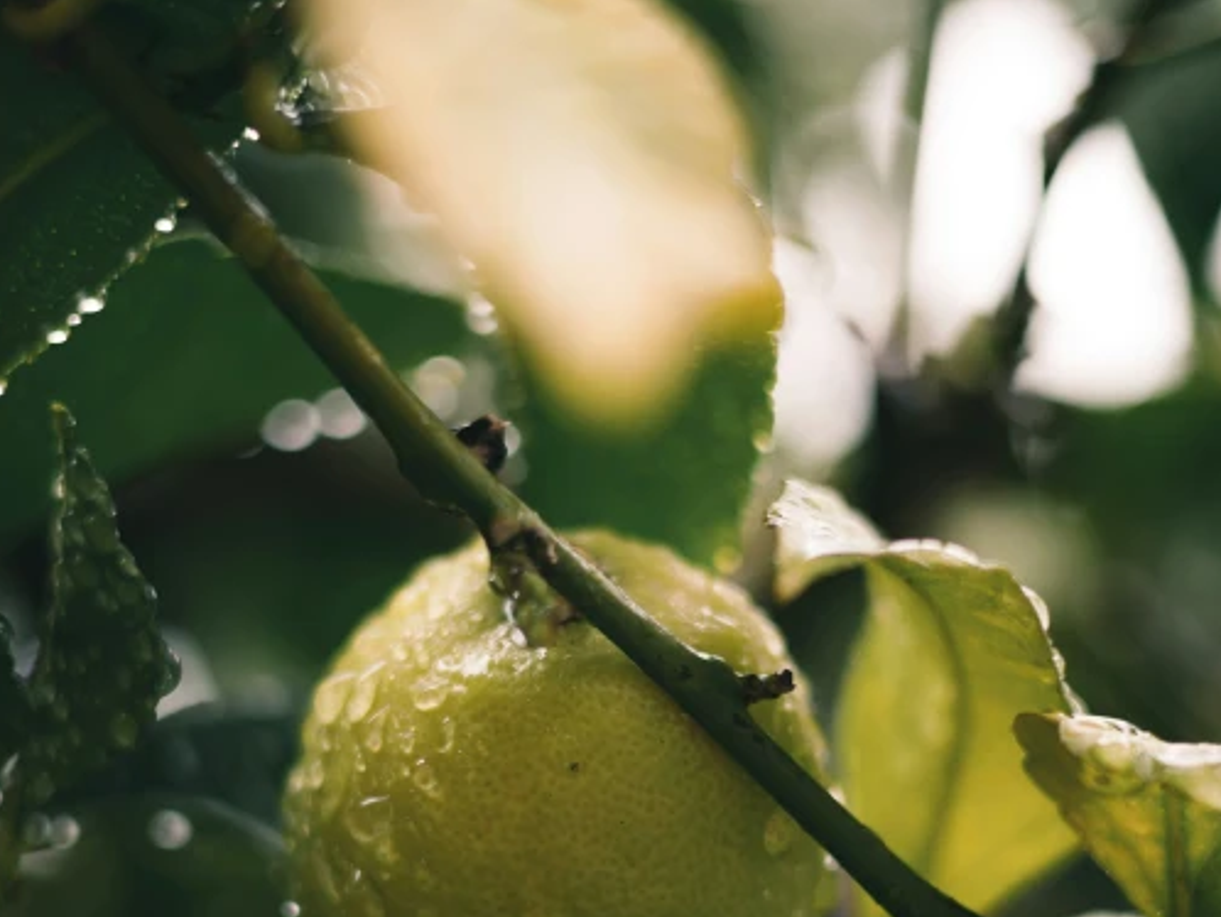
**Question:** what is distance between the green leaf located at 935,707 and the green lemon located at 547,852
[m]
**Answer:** 0.064

